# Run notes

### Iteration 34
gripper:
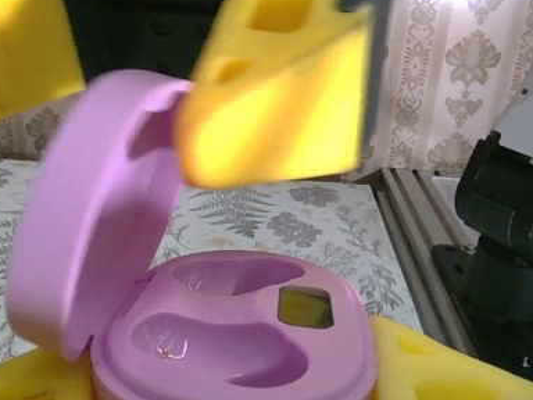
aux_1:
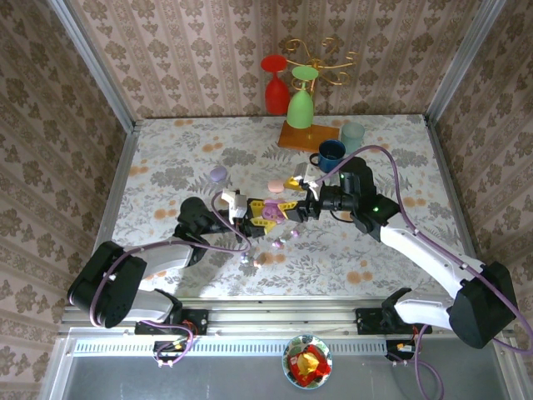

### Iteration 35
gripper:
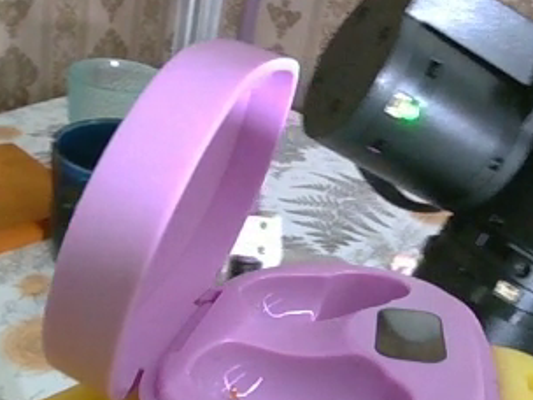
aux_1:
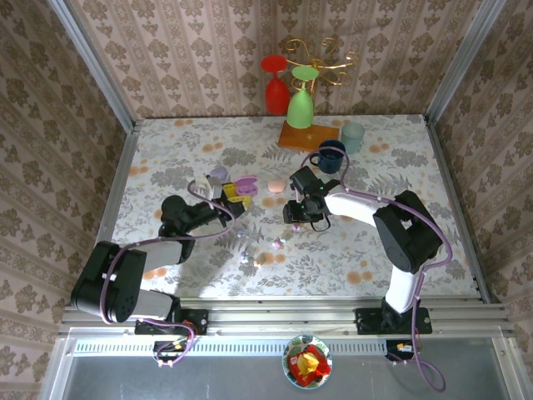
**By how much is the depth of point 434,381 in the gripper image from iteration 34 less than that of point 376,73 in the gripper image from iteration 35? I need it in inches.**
4.9 inches

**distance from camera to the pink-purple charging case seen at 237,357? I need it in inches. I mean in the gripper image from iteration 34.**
3.0 inches

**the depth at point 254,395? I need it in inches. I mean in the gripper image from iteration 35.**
3.0 inches

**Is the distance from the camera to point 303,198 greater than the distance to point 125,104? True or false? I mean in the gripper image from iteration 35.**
true

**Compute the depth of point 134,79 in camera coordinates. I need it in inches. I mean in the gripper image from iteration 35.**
20.9 inches

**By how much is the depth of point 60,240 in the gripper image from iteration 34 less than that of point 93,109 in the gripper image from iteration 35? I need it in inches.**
17.6 inches

